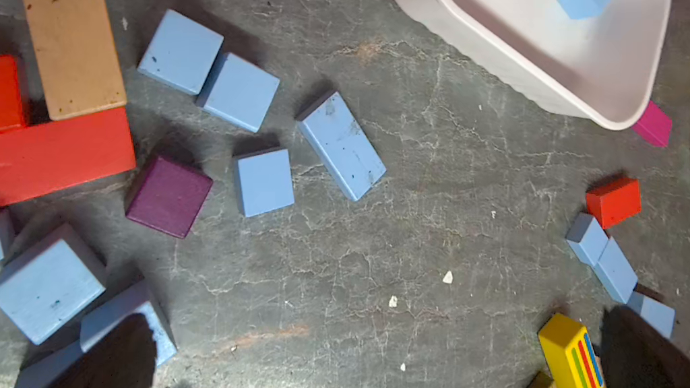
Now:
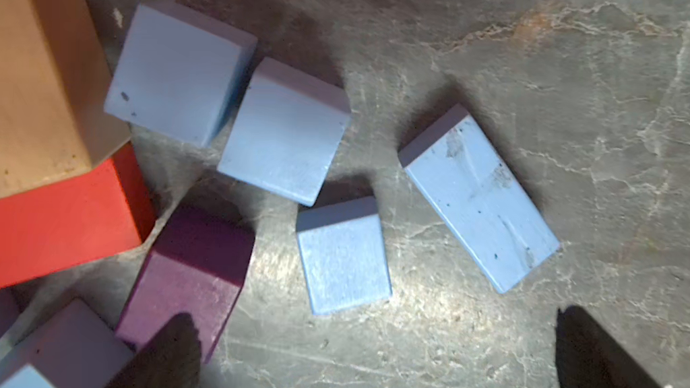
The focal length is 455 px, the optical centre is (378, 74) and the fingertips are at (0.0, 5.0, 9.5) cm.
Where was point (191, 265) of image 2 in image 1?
[165, 183]
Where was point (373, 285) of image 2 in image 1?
[284, 195]
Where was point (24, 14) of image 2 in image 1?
[100, 7]
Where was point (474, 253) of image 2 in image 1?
[340, 175]
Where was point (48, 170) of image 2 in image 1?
[99, 102]
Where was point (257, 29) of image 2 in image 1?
[222, 33]
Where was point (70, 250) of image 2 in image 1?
[84, 169]
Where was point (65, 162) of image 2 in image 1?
[111, 96]
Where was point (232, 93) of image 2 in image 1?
[212, 66]
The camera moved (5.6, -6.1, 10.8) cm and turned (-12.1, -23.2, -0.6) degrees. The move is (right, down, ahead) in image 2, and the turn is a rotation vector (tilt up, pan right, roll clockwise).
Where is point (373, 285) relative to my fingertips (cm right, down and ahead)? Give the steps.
Match in image 1: (284, 195)
Lens distortion: small
Without the rotation = (284, 195) rotated by (12.1, 23.2, 0.6) degrees = (471, 95)
Shift in y = 95 - 285 = -190 px
Pixels from centre = 95 - 74 = 21 px
Depth = (focal length × move down - pixels from centre × move ahead) / shift = (455 × (-6.1) - 21 × 10.8) / (-190) = (-2775.5 - 226.8) / (-190) = -3002.3 / (-190) = 15.8 cm
Right of the camera ≈ -0.2 cm
Down from the camera ≈ 6.9 cm
Offset = (right, down, depth) - fingertips = (-0.2, 6.9, 15.8) - (0.0, 5.0, 9.5) = (-0.2, 1.9, 6.3) cm
Would the fingertips close on that exact spot? no
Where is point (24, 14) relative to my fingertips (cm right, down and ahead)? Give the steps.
Match in image 1: (100, 7)
Lens distortion: small
Without the rotation = (100, 7) rotated by (12.1, 23.2, 0.6) degrees = (306, -81)
Shift in x = 306 - 24 = 282 px
Pixels from centre = 306 - 378 = -72 px
Depth = (focal length × move right - pixels from centre × move ahead) / shift = (455 × 5.6 - (-72) × 10.8) / 282 = (2548 - (-777.6)) / 282 = 3325.6 / 282 = 11.8 cm
Right of the camera = (x - centre x) × depth / focal length = (24 - 378) × 11.8 / 455 = -9.2 cm
Down from the camera = (y - centre y) × depth / focal length = (14 - 74) × 11.8 / 455 = -1.6 cm
Offset = (right, down, depth) - fingertips = (-9.2, -1.6, 11.8) - (0.0, 5.0, 9.5) = (-9.2, -6.6, 2.3) cm
Would the fingertips close on that exact spot? no
